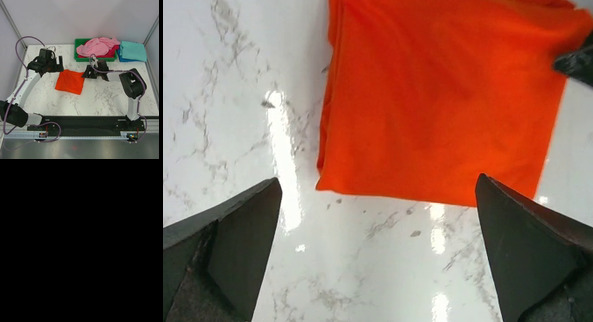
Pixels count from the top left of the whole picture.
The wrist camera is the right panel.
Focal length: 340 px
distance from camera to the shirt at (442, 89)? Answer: 11.5 in
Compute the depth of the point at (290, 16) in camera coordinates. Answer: 11.3 in
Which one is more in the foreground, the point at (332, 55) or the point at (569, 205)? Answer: the point at (332, 55)
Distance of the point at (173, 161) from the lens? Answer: 12.0 in
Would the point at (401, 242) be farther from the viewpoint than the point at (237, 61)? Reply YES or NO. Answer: YES
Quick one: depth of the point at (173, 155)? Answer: 12.0 in
